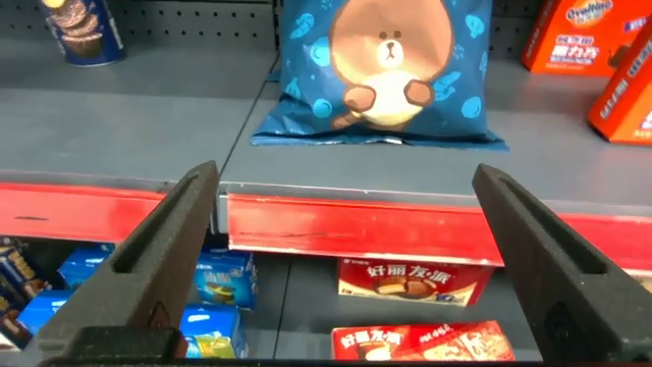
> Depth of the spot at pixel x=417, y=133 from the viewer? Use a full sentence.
Seen from the camera, the spot at pixel x=417, y=133 lies at a depth of 25.9 cm.
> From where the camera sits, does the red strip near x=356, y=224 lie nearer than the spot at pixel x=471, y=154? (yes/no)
yes
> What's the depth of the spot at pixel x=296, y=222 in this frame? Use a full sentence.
The camera sees the spot at pixel x=296, y=222 at a depth of 22.7 cm.
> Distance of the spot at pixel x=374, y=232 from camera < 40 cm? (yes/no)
yes
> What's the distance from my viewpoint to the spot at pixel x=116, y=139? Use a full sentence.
The distance from the camera to the spot at pixel x=116, y=139 is 27.2 cm.
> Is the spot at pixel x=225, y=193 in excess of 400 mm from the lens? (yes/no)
no
